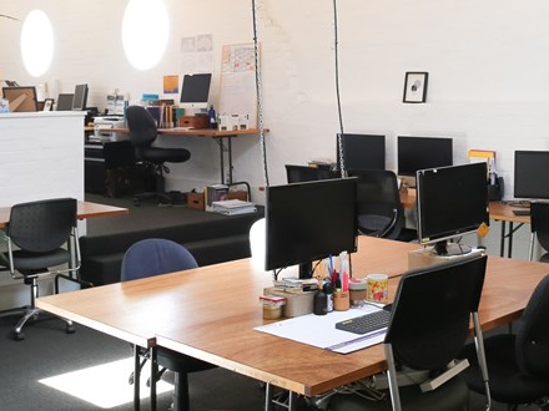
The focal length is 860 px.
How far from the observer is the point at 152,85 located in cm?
974

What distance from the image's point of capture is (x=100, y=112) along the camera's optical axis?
34.0ft

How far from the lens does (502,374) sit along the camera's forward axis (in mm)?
3243

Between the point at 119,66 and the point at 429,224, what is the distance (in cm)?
710

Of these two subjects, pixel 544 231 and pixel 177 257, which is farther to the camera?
pixel 544 231

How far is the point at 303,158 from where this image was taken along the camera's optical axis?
26.6 feet

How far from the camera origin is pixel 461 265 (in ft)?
8.97

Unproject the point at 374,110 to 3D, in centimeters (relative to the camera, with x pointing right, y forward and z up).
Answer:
(86, 734, 82)

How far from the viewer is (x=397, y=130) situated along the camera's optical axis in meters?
7.16

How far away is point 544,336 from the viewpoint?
119 inches

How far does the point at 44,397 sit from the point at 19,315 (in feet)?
5.59

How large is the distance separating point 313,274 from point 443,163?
10.8 feet

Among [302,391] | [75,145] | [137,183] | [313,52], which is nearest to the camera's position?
[302,391]

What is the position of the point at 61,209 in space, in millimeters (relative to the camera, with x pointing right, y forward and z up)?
(-1335, 5490, -27)

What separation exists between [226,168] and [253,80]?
105 centimetres

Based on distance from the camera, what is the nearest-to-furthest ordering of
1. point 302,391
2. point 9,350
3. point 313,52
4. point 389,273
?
point 302,391
point 389,273
point 9,350
point 313,52

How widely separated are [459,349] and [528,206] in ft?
11.3

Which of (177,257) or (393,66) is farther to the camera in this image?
(393,66)

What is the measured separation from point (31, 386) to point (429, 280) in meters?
2.70

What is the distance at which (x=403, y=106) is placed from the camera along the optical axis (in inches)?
279

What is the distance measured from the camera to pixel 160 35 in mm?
9629

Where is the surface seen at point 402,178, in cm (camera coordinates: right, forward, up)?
(103, 693, 22)

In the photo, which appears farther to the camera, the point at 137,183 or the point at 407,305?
the point at 137,183
